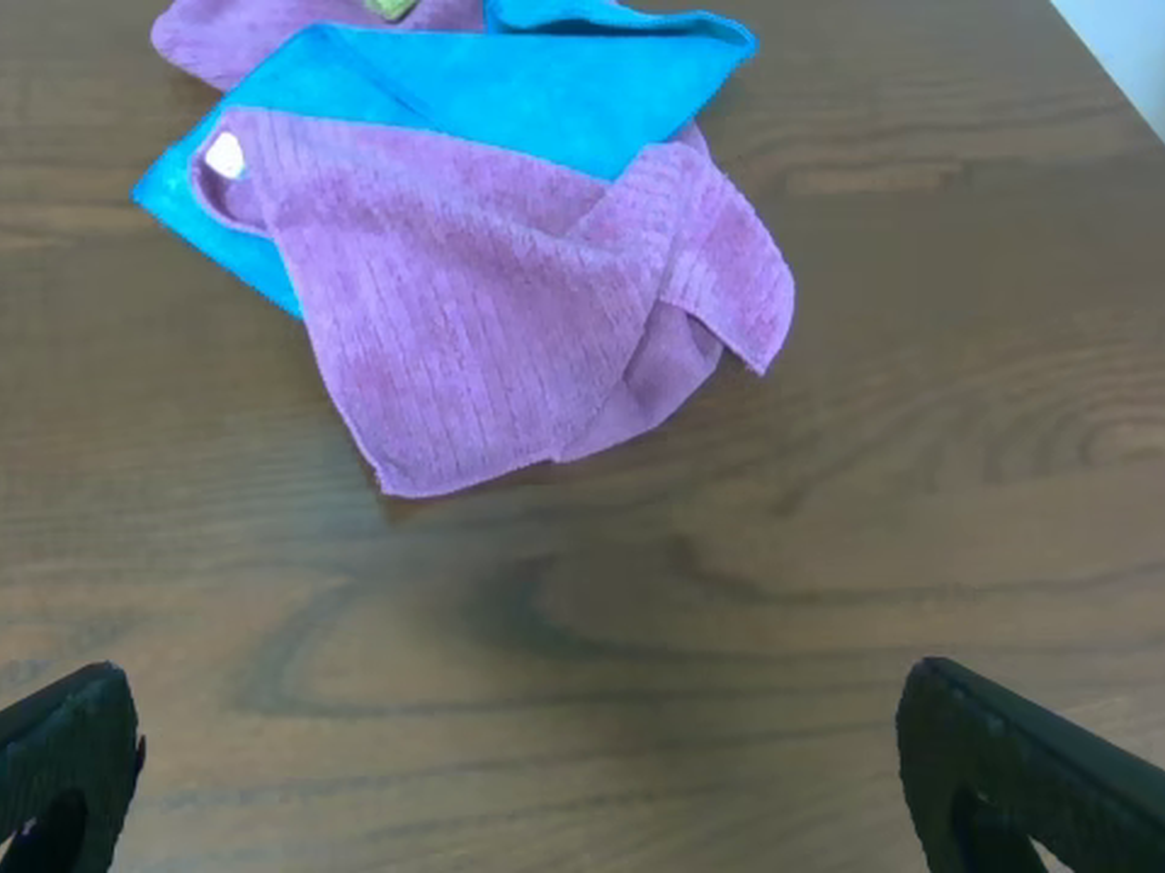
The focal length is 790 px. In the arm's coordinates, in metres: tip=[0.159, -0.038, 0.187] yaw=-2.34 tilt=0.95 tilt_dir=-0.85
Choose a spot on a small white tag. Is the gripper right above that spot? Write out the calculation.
Small white tag: pixel (224, 156)
Spot straight below the gripper: (441, 820)
Error right in the image ≈ -0.115 m
Error up in the image ≈ 0.274 m
Image right, in the arm's axes = (cos(yaw), sin(yaw)) = (cos(-2.34), sin(-2.34)) = (-0.696, -0.718)
Image up, in the arm's axes = (-sin(yaw), cos(yaw)) = (0.718, -0.696)
Move = error right × image right + error up × image up = -0.115 × (-0.696, -0.718) + 0.274 × (0.718, -0.696) = (0.277, -0.108) m
Target = tip + move = (0.159, -0.038) + (0.277, -0.108) = (0.436, -0.146) m
Length of the move = √(0.277² + (-0.108)²) = 0.297 m
Lined up (within 0.02 m)? 0.297 ≥ 0.02, so no
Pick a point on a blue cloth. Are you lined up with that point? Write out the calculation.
Blue cloth: pixel (586, 81)
Spot straight below the gripper: (441, 820)
Error right in the image ≈ 0.053 m
Error up in the image ≈ 0.325 m
Image right, in the arm's axes = (cos(yaw), sin(yaw)) = (cos(-2.34), sin(-2.34)) = (-0.696, -0.718)
Image up, in the arm's axes = (-sin(yaw), cos(yaw)) = (0.718, -0.696)
Move = error right × image right + error up × image up = 0.053 × (-0.696, -0.718) + 0.325 × (0.718, -0.696) = (0.196, -0.264) m
Target = tip + move = (0.159, -0.038) + (0.196, -0.264) = (0.355, -0.302) m
Length of the move = √(0.196² + (-0.264)²) = 0.329 m
Lined up (within 0.02 m)? 0.329 ≥ 0.02, so no
